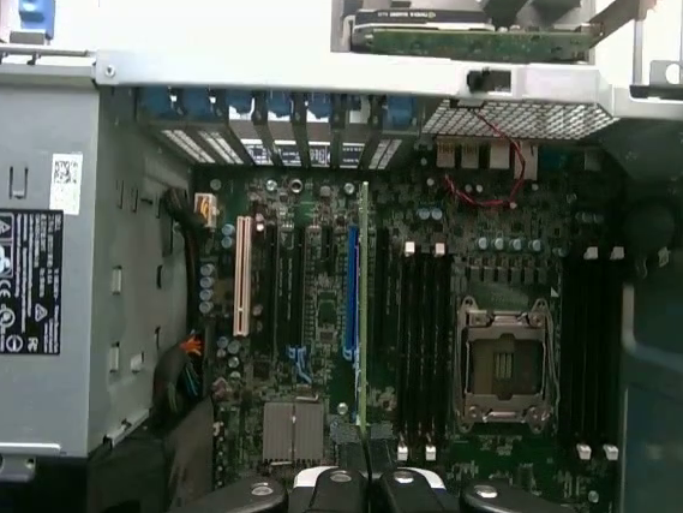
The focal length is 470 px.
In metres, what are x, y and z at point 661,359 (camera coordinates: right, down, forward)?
(0.219, 0.071, 0.320)

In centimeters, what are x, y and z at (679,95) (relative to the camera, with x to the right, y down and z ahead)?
(16.6, -7.9, 23.1)

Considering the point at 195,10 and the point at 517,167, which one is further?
the point at 195,10

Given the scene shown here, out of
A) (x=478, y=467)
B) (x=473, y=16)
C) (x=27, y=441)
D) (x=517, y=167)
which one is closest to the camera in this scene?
(x=27, y=441)

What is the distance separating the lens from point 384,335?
13.96 inches

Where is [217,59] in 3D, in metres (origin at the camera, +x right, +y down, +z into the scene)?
(-0.054, -0.085, 0.205)

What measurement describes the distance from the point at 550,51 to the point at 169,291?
303mm

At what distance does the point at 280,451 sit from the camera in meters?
0.343

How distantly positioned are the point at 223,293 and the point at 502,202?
22.0 cm

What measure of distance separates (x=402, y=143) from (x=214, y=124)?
0.343ft

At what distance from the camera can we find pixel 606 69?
386 mm

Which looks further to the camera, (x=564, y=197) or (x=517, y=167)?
(x=564, y=197)

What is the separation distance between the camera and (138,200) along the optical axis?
0.843 ft

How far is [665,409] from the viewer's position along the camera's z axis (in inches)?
12.36

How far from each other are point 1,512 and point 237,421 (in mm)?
166

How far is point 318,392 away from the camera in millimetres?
353

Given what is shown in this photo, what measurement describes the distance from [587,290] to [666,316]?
5.5cm

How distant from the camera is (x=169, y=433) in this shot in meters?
0.247

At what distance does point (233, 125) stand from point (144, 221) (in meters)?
0.075

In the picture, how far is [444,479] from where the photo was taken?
0.354m

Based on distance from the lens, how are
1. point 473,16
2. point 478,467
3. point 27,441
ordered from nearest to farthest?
point 27,441 < point 473,16 < point 478,467

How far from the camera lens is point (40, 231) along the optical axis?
206mm

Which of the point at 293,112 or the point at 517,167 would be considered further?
the point at 517,167
